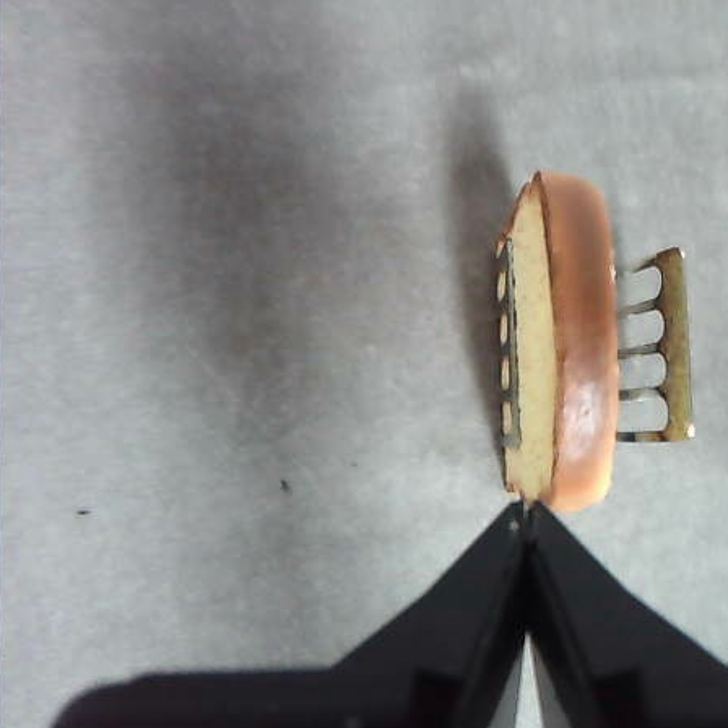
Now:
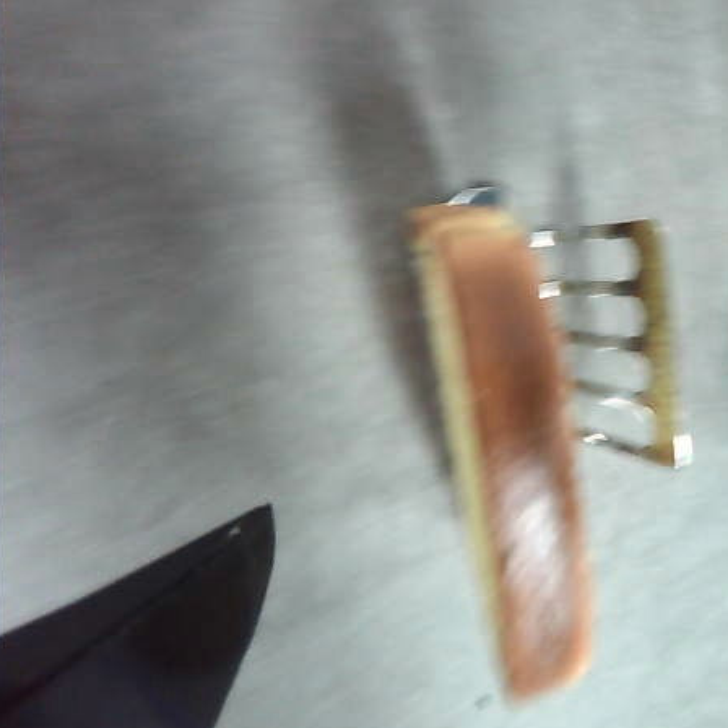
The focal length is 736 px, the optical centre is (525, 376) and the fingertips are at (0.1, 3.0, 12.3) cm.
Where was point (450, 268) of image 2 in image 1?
[542, 188]
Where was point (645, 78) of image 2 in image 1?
[675, 179]
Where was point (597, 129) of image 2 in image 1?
[638, 208]
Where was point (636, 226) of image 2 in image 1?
[662, 257]
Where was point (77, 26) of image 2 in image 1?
[289, 87]
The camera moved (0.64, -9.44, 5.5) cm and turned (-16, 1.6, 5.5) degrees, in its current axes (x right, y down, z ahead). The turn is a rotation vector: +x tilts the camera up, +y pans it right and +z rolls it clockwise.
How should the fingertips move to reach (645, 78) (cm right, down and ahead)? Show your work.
In image 1: (675, 179)
Lens distortion: small
With the camera's turn undone = (675, 179) rotated by (16, -1.6, -5.5) degrees = (639, -79)
Shift in y = -79 - 78 = -157 px
Pixels from centre = -79 - 376 = -455 px
Depth = (focal length * move down - pixels from centre * move ahead) / shift = (736 * (-9.44) - (-455) * 5.5) / (-157) = (-6947.84 - (-2502.5)) / (-157) = -4445.34 / (-157) = 28.3 cm
Right of the camera = (x - centre x) * depth / focal length = (645 - 525) * 28.3 / 736 = 4.6 cm
Down from the camera = (y - centre y) * depth / focal length = (78 - 376) * 28.3 / 736 = -11.5 cm
From the fingertips = (right, down, depth) - fingertips = (4.6, -11.5, 28.3) - (0.1, 3.0, 12.3) = (4.5, -14.5, 16.0) cm
Between the fingers? no
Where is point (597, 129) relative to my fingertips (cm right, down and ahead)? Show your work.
In image 1: (638, 208)
Lens distortion: small
With the camera's turn undone = (638, 208) rotated by (16, -1.6, -5.5) degrees = (600, -39)
Shift in y = -39 - 129 = -168 px
Pixels from centre = -39 - 376 = -415 px
Depth = (focal length * move down - pixels from centre * move ahead) / shift = (736 * (-9.44) - (-415) * 5.5) / (-168) = (-6947.84 - (-2282.5)) / (-168) = -4665.34 / (-168) = 27.8 cm
Right of the camera = (x - centre x) * depth / focal length = (597 - 525) * 27.8 / 736 = 2.7 cm
Down from the camera = (y - centre y) * depth / focal length = (129 - 376) * 27.8 / 736 = -9.3 cm
From the fingertips = (right, down, depth) - fingertips = (2.7, -9.3, 27.8) - (0.1, 3.0, 12.3) = (2.6, -12.3, 15.5) cm
Between the fingers? no
